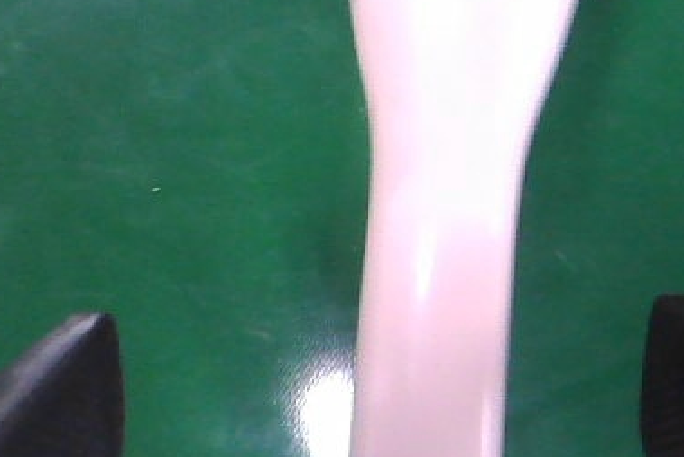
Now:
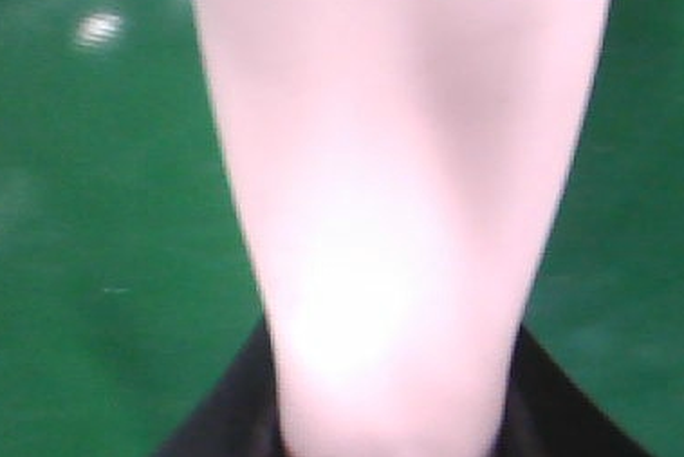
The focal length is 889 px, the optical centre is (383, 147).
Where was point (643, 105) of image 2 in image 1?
hidden
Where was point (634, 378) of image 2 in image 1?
[536, 276]
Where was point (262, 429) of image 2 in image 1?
on the gripper
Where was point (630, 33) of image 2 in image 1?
out of view
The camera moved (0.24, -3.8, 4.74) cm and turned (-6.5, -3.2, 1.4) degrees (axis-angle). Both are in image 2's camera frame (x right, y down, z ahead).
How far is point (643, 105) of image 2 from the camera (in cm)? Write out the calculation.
Match in image 1: hidden, so can't triangulate
Depth by eye ≈ 14.8 cm
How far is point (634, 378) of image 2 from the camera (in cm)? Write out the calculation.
Match in image 1: (536, 276)
Lens distortion: small
Without the rotation = (536, 276) rotated by (6.5, 3.2, -1.4) degrees = (588, 171)
Shift in y = 171 − 378 = -207 px
Pixels from centre = 171 − 147 = 24 px
Depth = (focal length × move down − pixels from centre × move ahead) / shift = (889 × (-3.8) − 24 × 4.74) / (-207) = (-3378.2 − 113.76) / (-207) = -3491.96 / (-207) = 16.9 cm
